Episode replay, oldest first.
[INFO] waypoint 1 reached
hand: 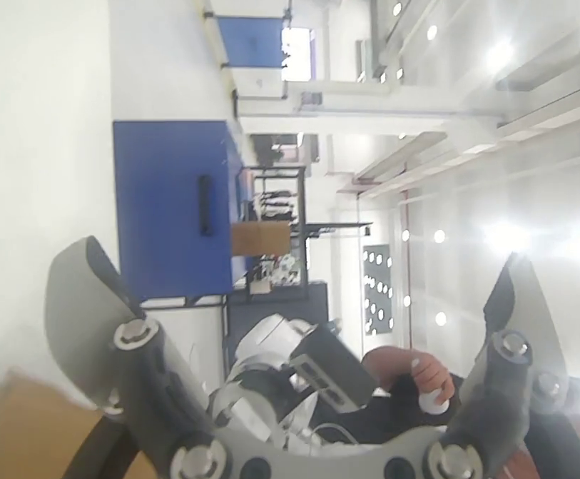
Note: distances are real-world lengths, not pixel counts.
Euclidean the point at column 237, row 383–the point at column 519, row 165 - 7.10 metres
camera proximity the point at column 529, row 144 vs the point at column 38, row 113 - the point at column 38, row 113
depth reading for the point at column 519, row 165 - 5.79 metres
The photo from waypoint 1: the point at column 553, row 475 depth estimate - 0.06 metres
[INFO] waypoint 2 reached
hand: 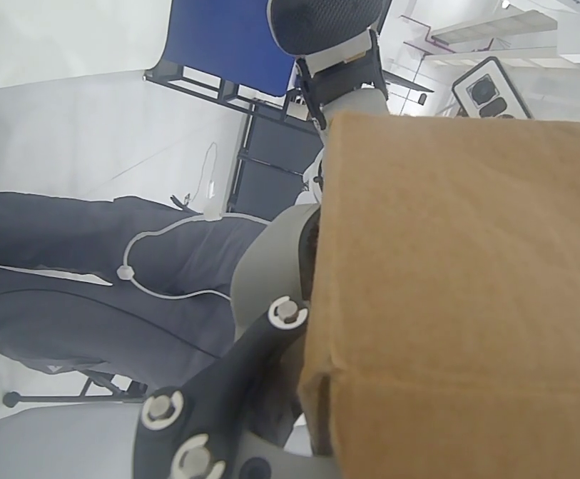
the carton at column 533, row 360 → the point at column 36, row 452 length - 0.43 metres
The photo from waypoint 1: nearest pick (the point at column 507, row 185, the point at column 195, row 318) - the point at column 195, row 318
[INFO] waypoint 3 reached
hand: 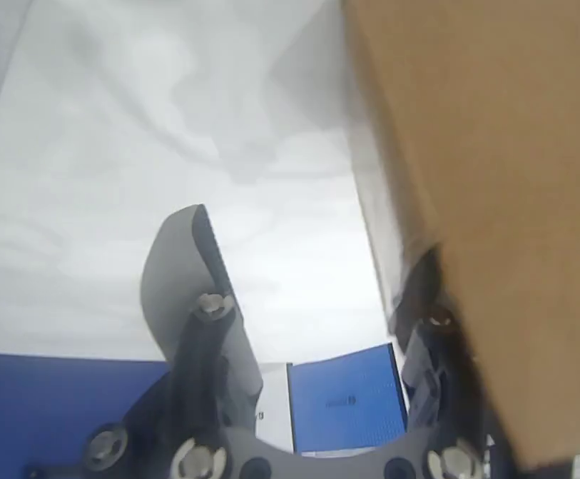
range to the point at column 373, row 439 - 3.18 metres
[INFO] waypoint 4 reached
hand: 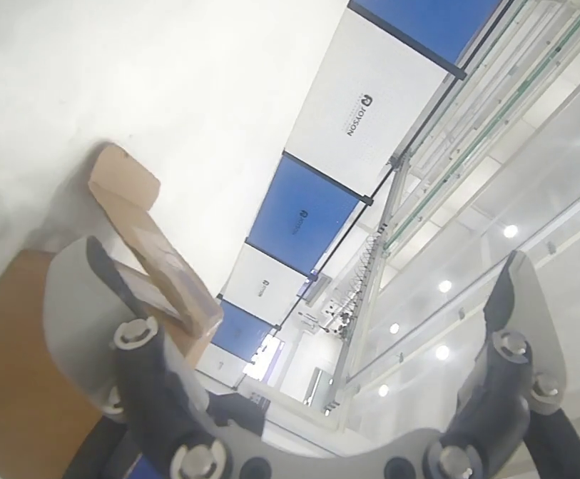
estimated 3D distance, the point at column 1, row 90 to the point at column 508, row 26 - 6.49 metres
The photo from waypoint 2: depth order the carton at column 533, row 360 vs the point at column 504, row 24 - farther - the point at column 504, row 24
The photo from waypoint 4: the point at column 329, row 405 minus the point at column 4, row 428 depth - 6.39 metres
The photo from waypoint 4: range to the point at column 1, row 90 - 0.10 metres
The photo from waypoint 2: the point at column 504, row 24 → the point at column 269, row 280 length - 8.02 metres
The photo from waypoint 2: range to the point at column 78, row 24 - 0.35 metres
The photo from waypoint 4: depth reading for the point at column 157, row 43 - 0.15 metres
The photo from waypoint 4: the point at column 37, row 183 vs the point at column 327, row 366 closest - the point at column 37, row 183
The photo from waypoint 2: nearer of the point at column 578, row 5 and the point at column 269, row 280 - the point at column 269, row 280
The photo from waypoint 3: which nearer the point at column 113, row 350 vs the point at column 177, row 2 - the point at column 177, row 2
